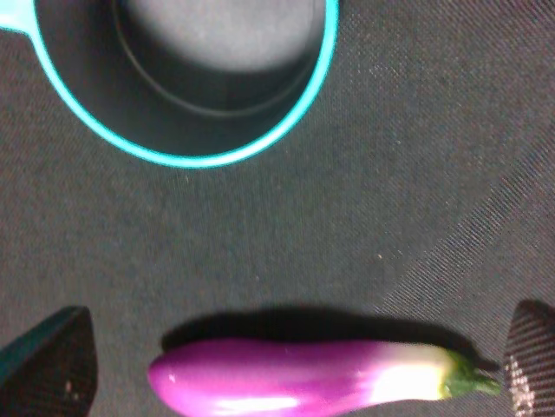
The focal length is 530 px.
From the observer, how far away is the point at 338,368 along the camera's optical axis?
0.290 m

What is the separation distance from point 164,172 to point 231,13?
9.1 cm

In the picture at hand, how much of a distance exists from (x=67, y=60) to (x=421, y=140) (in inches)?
6.51

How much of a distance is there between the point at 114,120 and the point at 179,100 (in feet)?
0.167

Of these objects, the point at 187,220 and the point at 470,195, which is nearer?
the point at 470,195

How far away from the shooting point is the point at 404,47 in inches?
9.66

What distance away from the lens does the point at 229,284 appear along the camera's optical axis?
0.311 m

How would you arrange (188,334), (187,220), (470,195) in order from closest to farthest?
(470,195) → (187,220) → (188,334)

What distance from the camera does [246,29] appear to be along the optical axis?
9.74 inches

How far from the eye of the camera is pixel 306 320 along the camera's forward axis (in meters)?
0.316

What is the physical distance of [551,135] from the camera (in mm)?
256

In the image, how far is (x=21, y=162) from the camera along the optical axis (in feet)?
0.958

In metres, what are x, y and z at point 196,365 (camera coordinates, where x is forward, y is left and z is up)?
(0.300, 0.046, -0.090)

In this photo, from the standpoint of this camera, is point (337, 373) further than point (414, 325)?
No

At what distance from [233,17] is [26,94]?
0.385 feet

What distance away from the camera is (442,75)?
249 millimetres

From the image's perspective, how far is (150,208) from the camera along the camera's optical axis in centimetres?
29.6

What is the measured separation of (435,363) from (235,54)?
0.198m

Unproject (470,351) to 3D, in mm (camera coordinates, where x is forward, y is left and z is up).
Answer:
(313, -114, -86)

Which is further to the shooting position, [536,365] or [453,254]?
[453,254]

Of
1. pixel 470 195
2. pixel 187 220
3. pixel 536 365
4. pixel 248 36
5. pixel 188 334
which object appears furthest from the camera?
pixel 188 334

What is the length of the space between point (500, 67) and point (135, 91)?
6.65 inches

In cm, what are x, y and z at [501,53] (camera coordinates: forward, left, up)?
(24.3, -10.2, 6.9)
